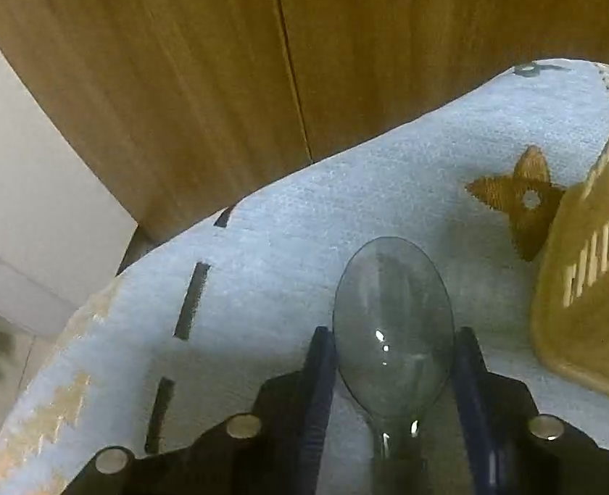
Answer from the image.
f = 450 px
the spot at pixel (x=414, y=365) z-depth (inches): 4.6
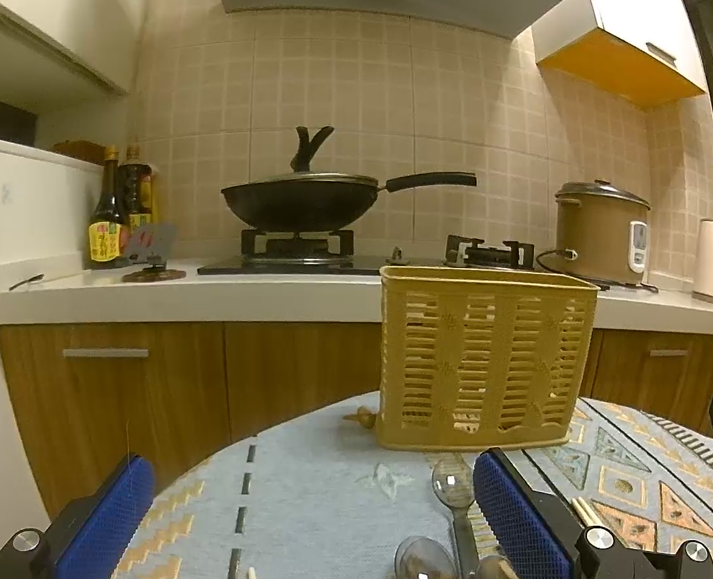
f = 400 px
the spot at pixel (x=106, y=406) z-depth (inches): 18.8
